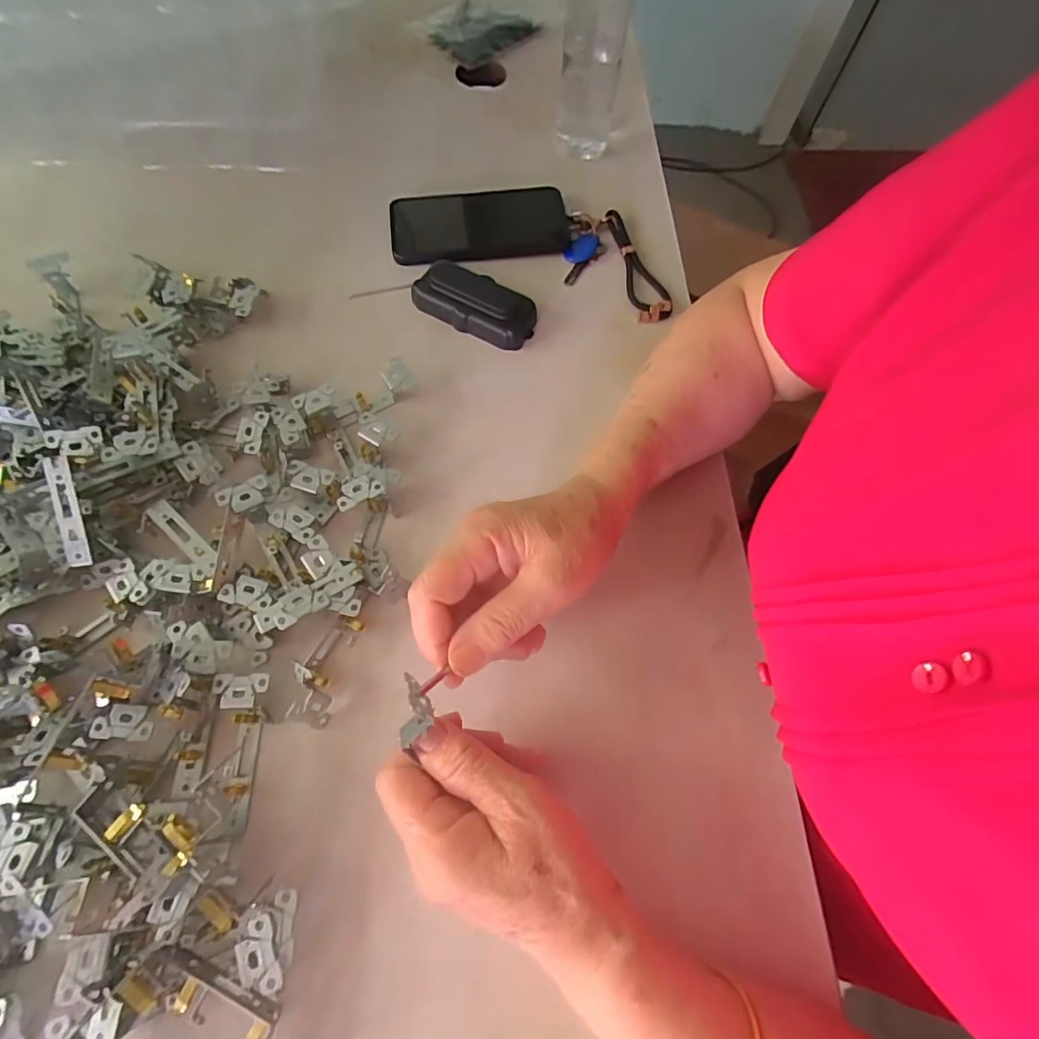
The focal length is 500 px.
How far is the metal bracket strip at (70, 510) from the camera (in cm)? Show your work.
Opposite edges: (53, 455), (81, 567)
True size ≈ 7.2 cm
Apparent size = √((81 − 53)² + (567 − 455)²) = 115 px
Distance = focal length × true size ÷ apparent size = 500 × 7.2 ÷ 115 = 31.3 cm
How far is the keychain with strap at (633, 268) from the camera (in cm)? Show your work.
Opposite edges: (574, 212), (643, 323)
True size ≈ 12.2 cm
Apparent size = √((643 − 574)² + (323 − 212)²) = 131 px
Distance = focal length × true size ÷ apparent size = 500 × 12.2 ÷ 131 = 46.6 cm
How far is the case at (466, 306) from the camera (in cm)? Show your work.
Opposite edges: (414, 281), (534, 332)
True size ≈ 11.3 cm
Apparent size = √((534 − 414)² + (332 − 281)²) = 130 px
Distance = focal length × true size ÷ apparent size = 500 × 11.3 ÷ 130 = 43.5 cm
